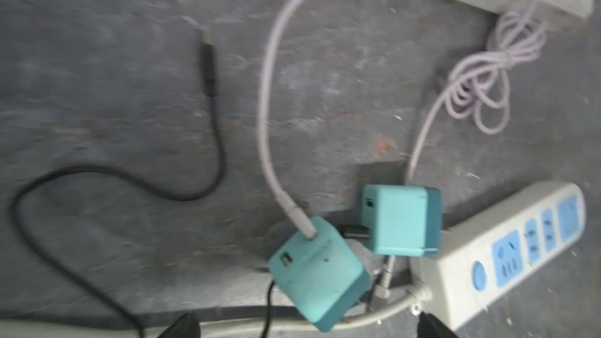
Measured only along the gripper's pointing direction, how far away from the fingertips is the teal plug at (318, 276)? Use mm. 34
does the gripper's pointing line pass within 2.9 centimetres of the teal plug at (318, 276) Yes.
